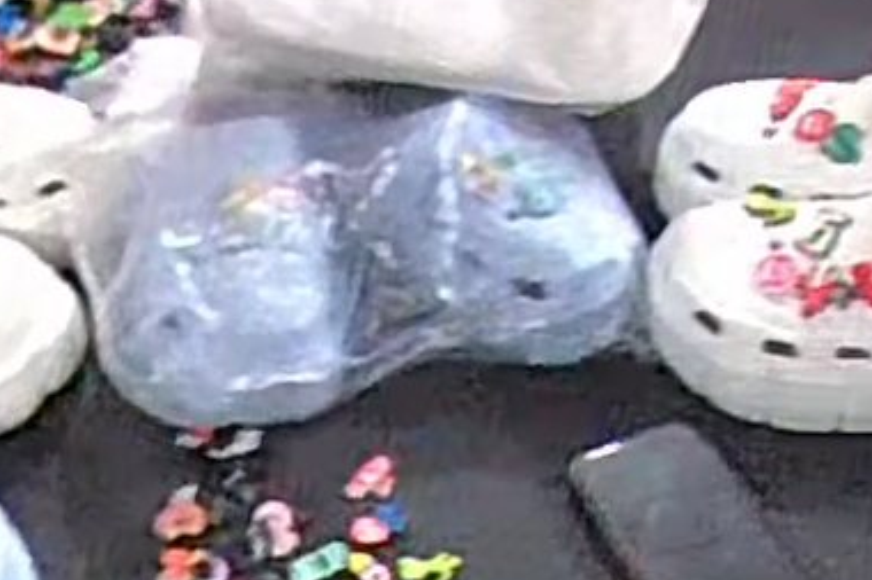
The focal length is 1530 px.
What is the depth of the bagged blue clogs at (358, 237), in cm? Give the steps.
Edges: (90, 315), (626, 201)
Real span ≈ 30.2 cm
Span in pixels = √((626 - 90)² + (315 - 201)²) = 548 px
Depth = focal length × real span / span in pixels = 1530 × 30.2 / 548 = 84.3 cm
